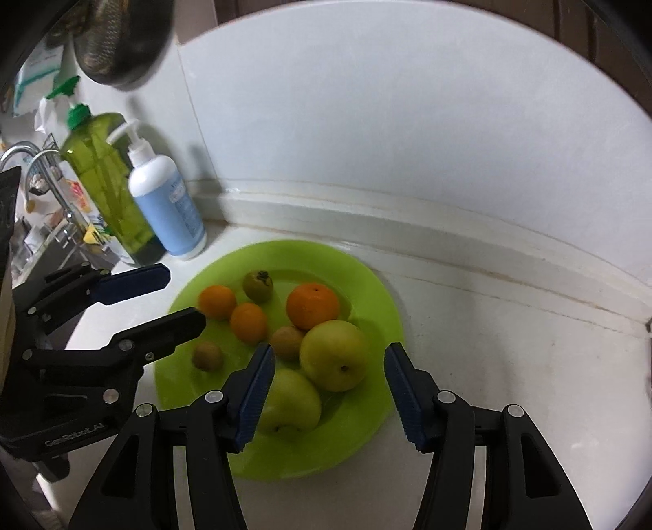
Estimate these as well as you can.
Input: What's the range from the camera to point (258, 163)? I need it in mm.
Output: 248 millimeters
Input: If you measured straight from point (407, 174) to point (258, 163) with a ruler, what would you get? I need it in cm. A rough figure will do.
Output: 16 centimeters
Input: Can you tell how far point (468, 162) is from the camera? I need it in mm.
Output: 173 millimeters
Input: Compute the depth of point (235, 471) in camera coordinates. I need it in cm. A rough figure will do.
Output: 13 centimeters
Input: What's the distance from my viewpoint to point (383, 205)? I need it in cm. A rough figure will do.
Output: 24 centimeters
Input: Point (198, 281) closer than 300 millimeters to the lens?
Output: yes
